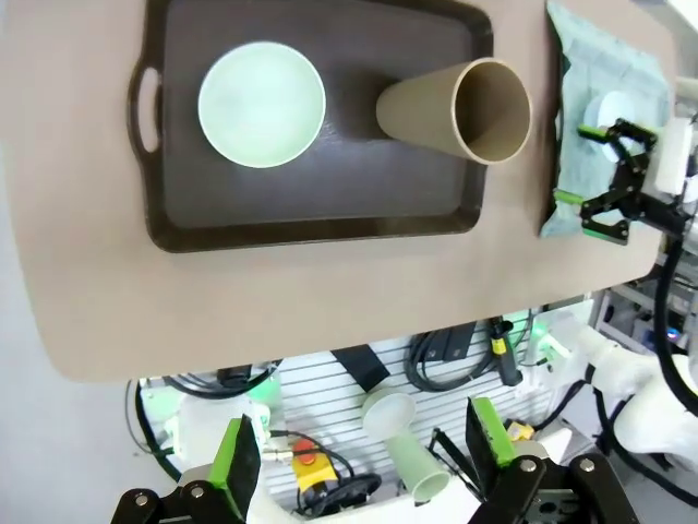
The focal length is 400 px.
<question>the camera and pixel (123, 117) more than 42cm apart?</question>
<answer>No.</answer>
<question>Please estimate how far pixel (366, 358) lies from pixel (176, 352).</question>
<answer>37.8cm.</answer>
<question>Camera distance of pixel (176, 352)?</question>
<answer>43.6cm.</answer>
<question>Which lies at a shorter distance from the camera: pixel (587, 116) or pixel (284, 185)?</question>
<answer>Pixel (284, 185).</answer>
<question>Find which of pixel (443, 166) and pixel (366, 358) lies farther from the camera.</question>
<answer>Pixel (366, 358).</answer>
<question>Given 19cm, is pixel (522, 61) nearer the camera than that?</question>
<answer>No.</answer>
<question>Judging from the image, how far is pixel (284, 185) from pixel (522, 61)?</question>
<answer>38.8cm.</answer>
